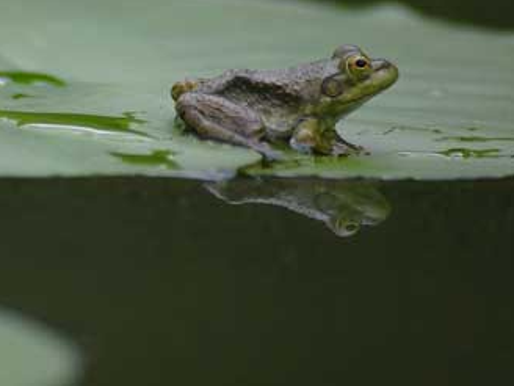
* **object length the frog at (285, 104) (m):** 0.047
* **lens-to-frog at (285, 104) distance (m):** 0.395
